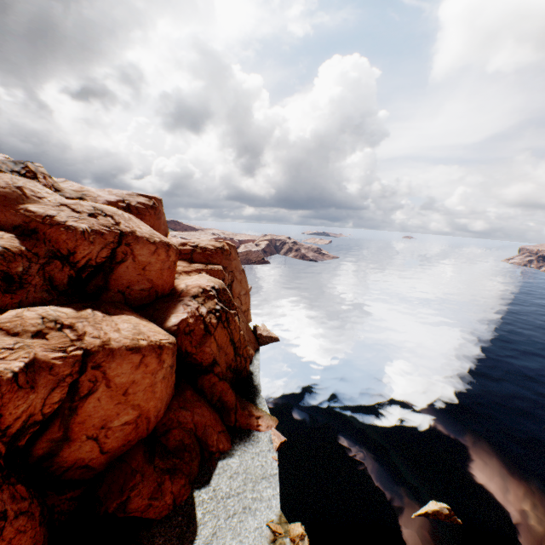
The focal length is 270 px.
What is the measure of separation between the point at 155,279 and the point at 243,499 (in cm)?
2634

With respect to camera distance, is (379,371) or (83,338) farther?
(379,371)

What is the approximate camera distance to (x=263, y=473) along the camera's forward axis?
2812 centimetres

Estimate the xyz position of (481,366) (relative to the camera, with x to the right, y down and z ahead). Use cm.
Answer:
(3977, 1790, 5184)

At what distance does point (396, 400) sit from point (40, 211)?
168 ft

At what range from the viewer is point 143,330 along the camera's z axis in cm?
2720

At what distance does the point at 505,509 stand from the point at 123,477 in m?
35.6

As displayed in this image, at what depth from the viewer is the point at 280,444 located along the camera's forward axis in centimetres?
3197

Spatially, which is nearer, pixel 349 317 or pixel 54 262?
pixel 54 262

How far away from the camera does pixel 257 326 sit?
60125 mm

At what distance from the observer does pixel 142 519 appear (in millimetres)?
21422

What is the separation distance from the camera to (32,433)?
1903 centimetres

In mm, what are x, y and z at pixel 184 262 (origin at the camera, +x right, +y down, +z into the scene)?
(-17082, -1898, 52812)

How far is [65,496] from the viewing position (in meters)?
21.1

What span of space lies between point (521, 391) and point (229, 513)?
49541mm

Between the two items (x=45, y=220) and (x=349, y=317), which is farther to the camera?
(x=349, y=317)

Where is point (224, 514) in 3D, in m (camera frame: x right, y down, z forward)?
(-4.15, 20.88, 23.48)

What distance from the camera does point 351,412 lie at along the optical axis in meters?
38.1

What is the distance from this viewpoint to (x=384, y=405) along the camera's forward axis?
3981 cm

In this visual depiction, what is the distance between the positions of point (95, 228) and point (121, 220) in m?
4.28

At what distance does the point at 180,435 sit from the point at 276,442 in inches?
467

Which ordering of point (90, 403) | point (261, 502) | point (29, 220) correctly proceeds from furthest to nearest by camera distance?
point (29, 220), point (261, 502), point (90, 403)

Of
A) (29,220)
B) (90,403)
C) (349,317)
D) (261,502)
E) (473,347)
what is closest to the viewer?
(90,403)
